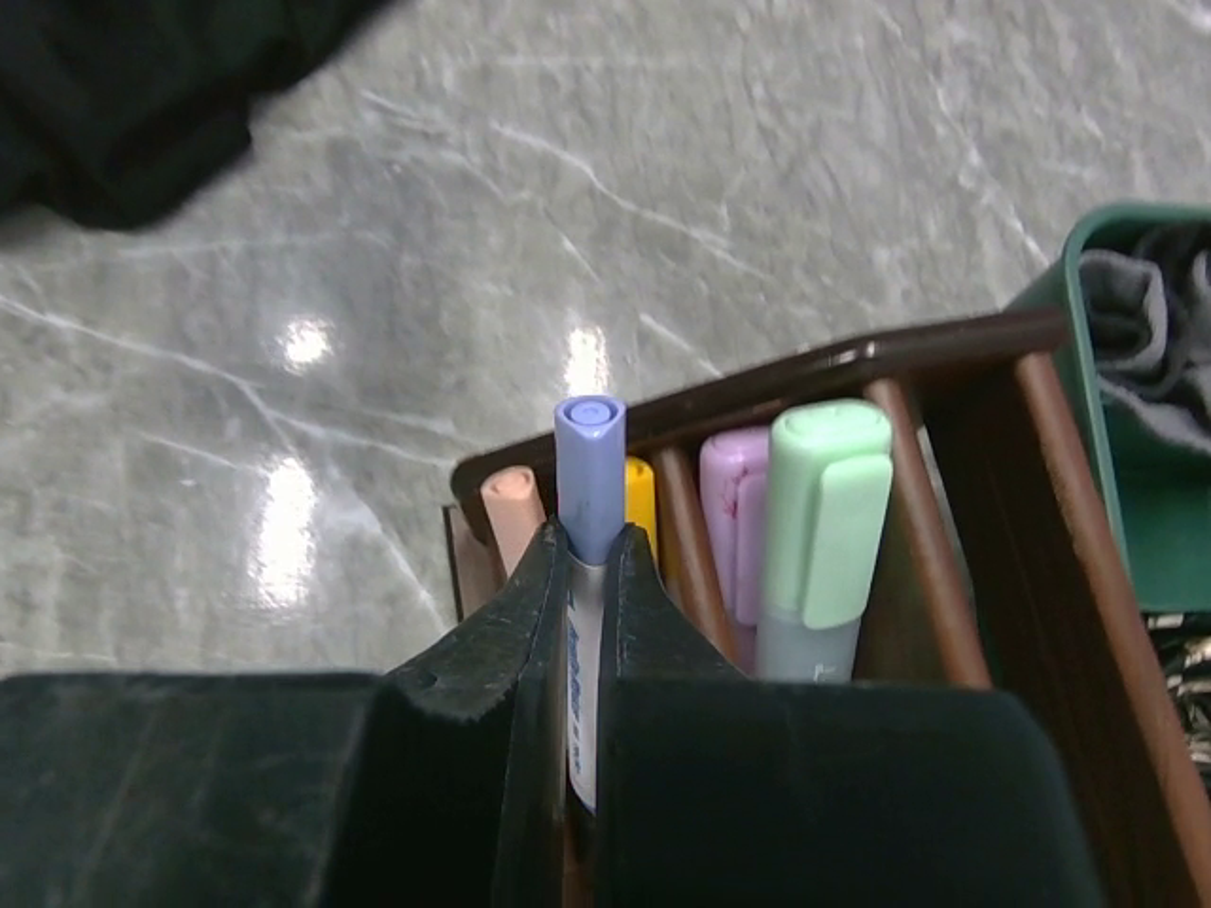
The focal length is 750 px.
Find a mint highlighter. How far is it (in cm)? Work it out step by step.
Location: (829, 449)
Opposite edges: (768, 536), (879, 544)
Apparent span = √((879 - 768)² + (544 - 536)²) = 111 px
Actual span ≈ 2.1 cm
Depth = focal length × actual span / apparent span = 750 × 2.1 / 111 = 14.2 cm
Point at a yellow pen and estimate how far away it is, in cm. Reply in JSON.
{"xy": [640, 481], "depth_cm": 16.2}
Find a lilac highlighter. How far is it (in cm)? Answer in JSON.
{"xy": [733, 462], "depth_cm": 15.6}
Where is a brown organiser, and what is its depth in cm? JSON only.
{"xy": [973, 379], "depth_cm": 16.2}
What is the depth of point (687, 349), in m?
0.292
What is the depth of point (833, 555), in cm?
14.1
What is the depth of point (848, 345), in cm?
14.7
